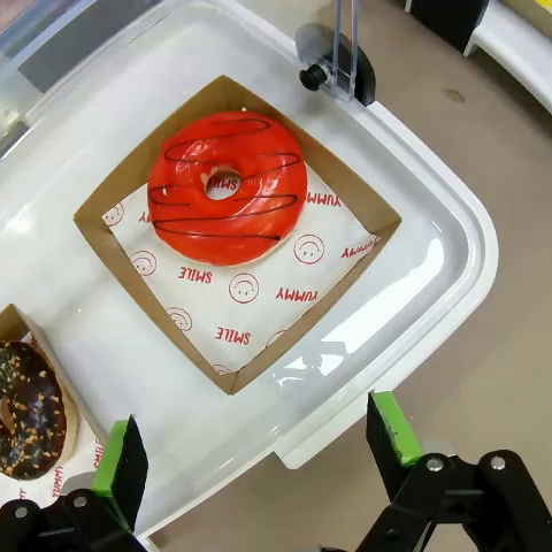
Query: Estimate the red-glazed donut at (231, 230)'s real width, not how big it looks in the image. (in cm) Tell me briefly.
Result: The red-glazed donut at (231, 230) measures 8.9 cm across.
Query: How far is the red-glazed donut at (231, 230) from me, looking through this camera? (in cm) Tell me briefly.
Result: The depth of the red-glazed donut at (231, 230) is 21.6 cm.
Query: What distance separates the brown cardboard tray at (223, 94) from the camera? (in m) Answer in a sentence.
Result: The z-distance from the camera to the brown cardboard tray at (223, 94) is 0.240 m.
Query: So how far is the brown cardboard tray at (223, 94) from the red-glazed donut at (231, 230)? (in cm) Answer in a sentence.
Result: The 3D distance between the brown cardboard tray at (223, 94) and the red-glazed donut at (231, 230) comes to 9.3 cm.
